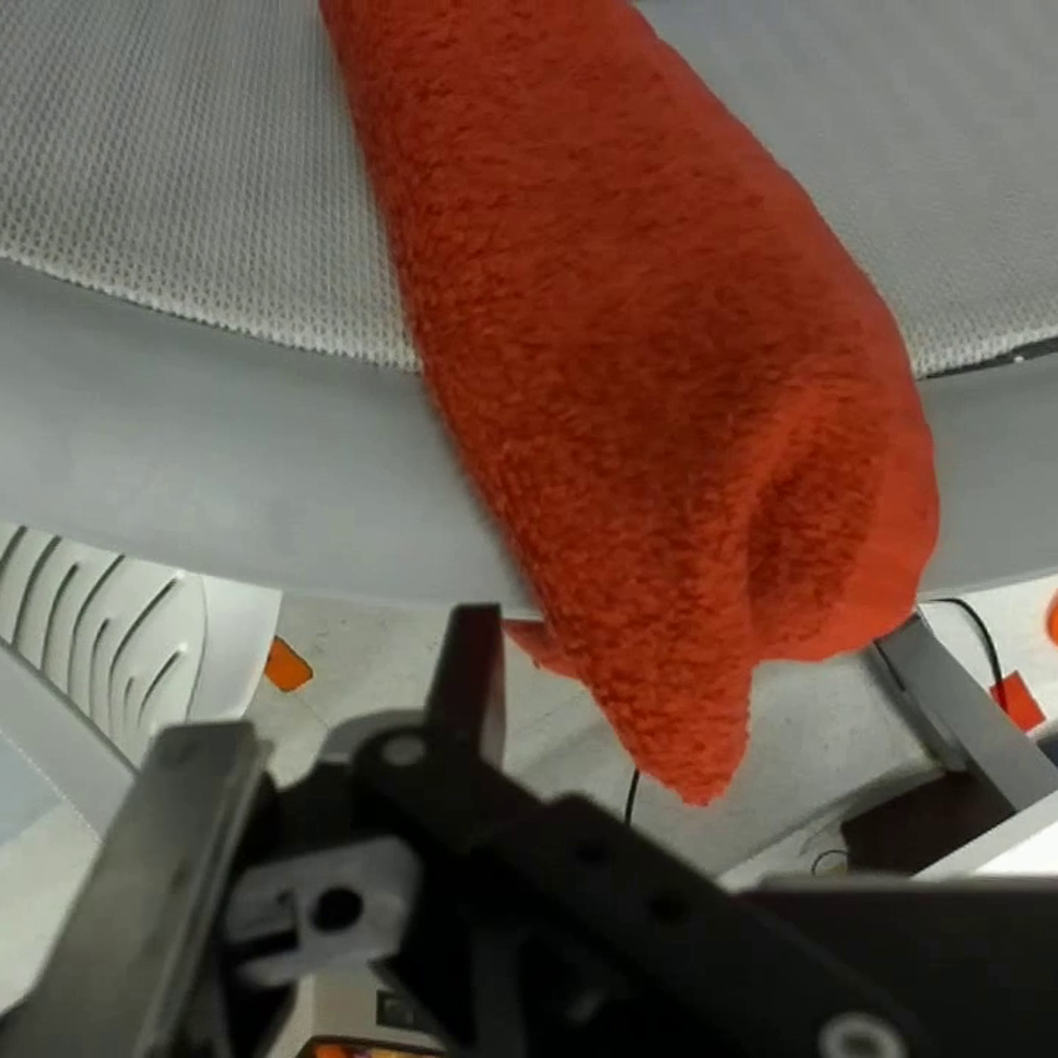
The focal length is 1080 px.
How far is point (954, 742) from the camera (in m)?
1.145
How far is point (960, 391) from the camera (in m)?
0.239
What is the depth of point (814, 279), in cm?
21.3
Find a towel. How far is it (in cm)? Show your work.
Location: (641, 324)
Edge pixels: (446, 426), (861, 271)
Apparent size = √((861 − 446)² + (426 − 271)²) = 443 px
Real size ≈ 9.1 cm
Depth = focal length × real size ÷ apparent size = 1080 × 9.1 ÷ 443 = 22.2 cm
